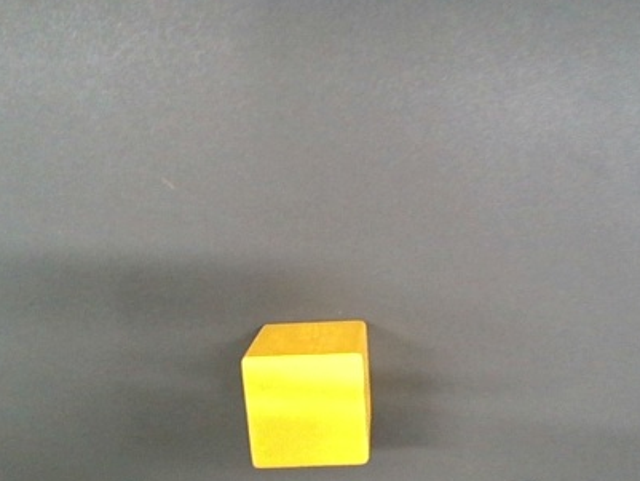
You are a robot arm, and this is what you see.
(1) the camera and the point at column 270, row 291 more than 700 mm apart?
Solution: no
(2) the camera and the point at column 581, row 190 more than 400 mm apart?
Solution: no
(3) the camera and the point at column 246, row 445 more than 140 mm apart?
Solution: yes
